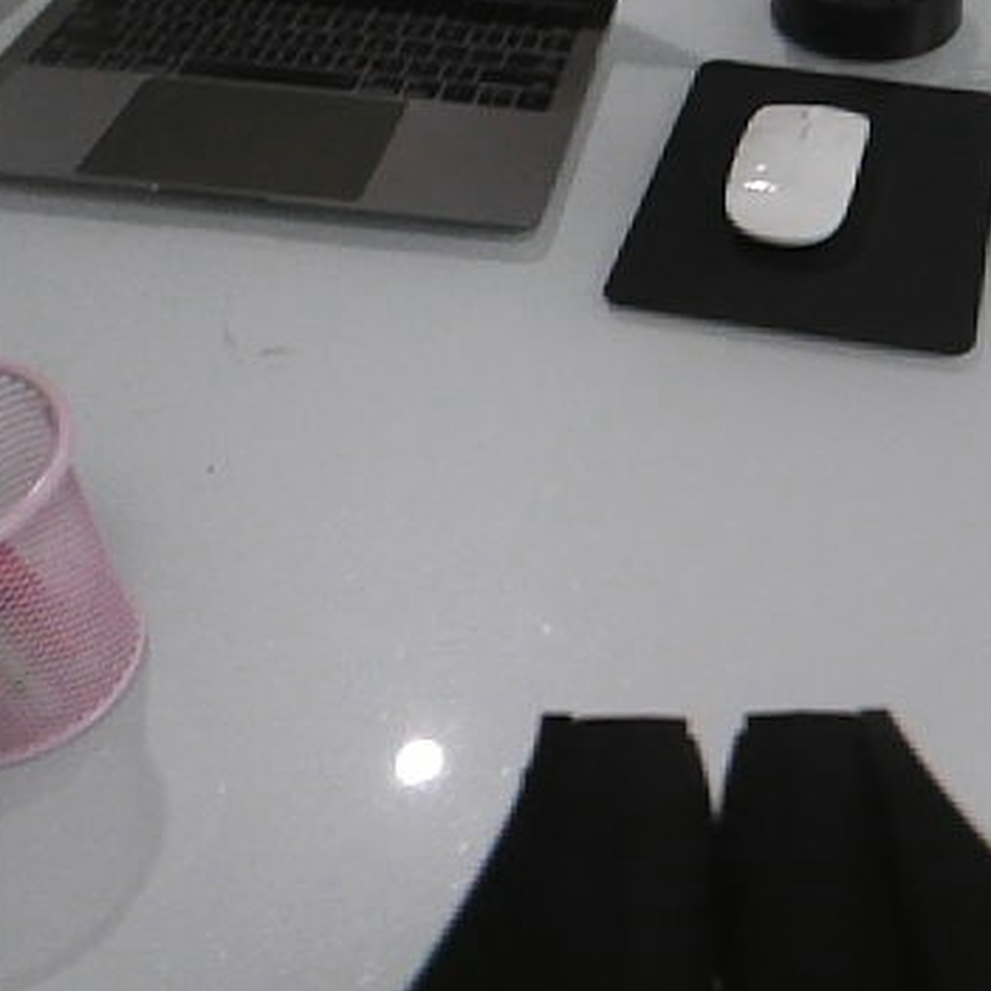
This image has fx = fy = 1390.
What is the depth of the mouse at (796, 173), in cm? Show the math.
True size ≈ 5.9 cm
Edge pixels: (732, 158), (853, 188)
Size in pixels = √((853 − 732)² + (188 − 158)²) = 125 px
Depth = focal length × true size / size in pixels = 1390 × 5.9 / 125 = 65.6 cm
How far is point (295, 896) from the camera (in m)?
0.42
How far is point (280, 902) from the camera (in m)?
0.42
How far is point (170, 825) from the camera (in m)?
0.43
